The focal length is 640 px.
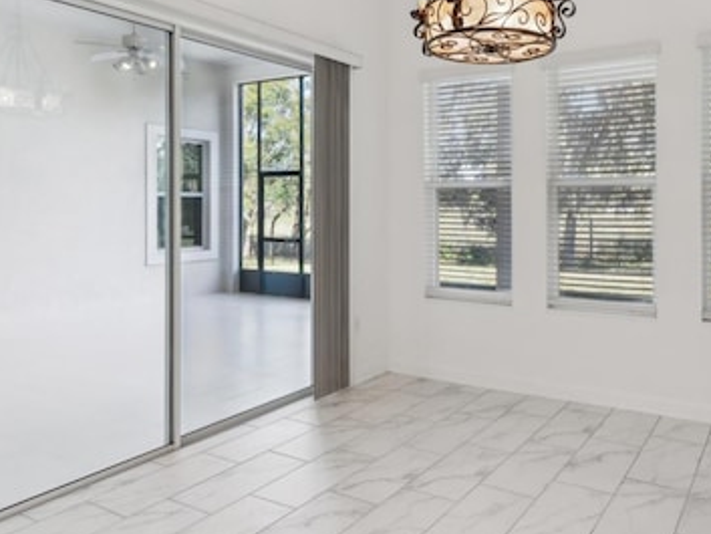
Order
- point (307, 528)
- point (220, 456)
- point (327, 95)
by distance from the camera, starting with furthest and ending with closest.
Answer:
point (327, 95)
point (220, 456)
point (307, 528)

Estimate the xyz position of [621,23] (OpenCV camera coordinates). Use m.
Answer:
(1.66, -1.53, 3.71)

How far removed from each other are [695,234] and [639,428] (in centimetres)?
118

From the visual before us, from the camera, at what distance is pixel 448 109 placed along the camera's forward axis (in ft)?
15.2

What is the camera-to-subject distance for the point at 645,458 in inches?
127

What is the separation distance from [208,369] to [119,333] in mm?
650

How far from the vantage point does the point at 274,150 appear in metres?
4.16

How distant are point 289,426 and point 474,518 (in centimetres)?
153

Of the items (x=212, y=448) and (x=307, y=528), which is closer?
(x=307, y=528)

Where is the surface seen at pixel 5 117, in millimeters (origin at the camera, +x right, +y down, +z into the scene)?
(-1434, -637, 2928)

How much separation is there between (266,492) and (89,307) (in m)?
1.20

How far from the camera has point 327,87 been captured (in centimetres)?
434

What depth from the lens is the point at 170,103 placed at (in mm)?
3536

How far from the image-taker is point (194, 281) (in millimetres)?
3783

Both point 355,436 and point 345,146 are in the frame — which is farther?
point 345,146

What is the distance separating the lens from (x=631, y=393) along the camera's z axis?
392cm

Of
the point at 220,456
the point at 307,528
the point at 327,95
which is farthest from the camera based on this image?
the point at 327,95

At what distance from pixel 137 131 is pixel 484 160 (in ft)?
7.41

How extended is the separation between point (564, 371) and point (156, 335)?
2.49m

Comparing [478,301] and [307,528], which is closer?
[307,528]

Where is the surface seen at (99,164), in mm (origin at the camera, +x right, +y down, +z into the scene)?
(-1189, -503, 3284)

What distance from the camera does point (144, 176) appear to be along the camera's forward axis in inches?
136

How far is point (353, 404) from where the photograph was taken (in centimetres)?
437
